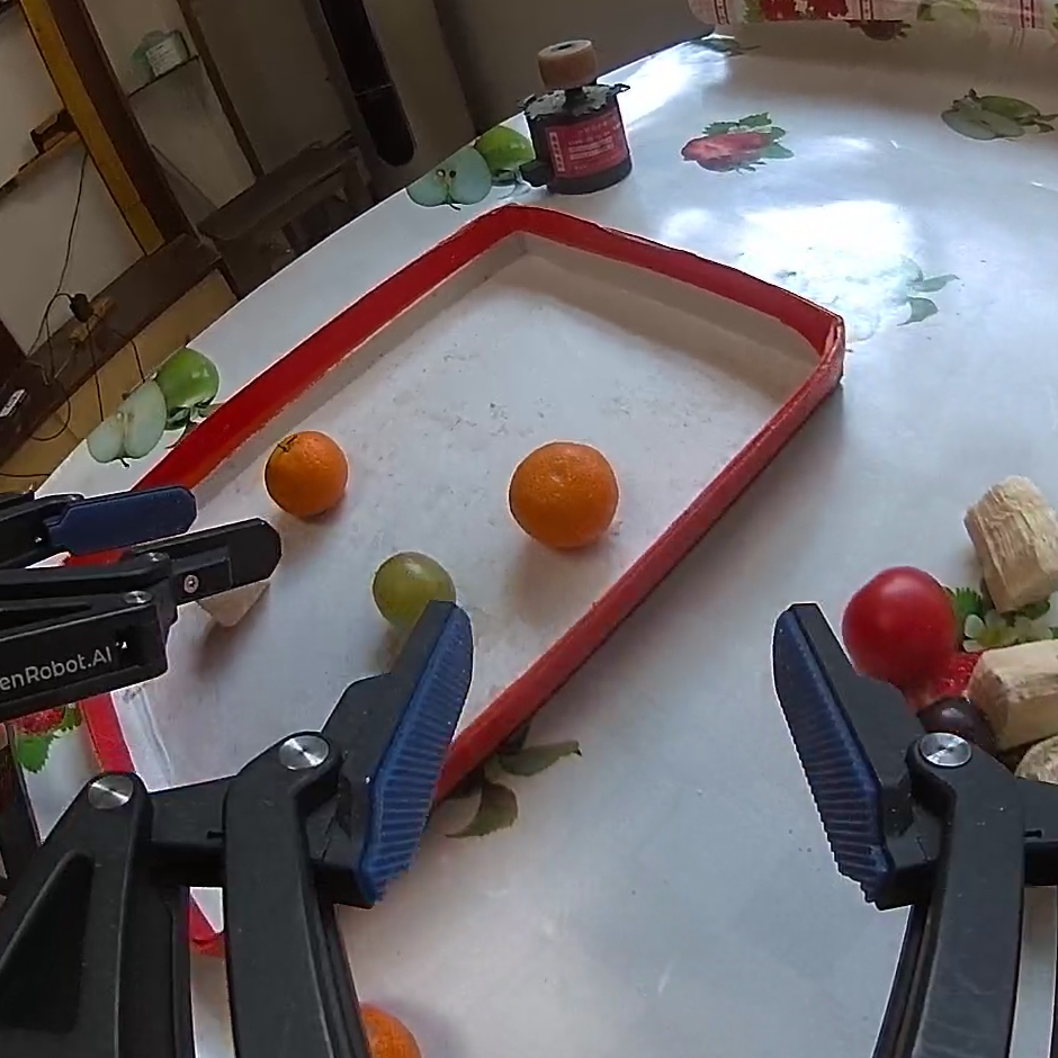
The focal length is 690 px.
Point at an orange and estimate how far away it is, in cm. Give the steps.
Location: (565, 489)
Edges: (509, 495), (618, 495)
Apparent span = 618 - 509 = 109 px
True span: about 3.5 cm
Depth = focal length * true span / apparent span = 690 * 3.5 / 109 = 22.2 cm
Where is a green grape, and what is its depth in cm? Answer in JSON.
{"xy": [409, 580], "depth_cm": 20.7}
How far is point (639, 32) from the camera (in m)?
1.500
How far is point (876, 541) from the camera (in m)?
0.210
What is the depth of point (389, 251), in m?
0.392
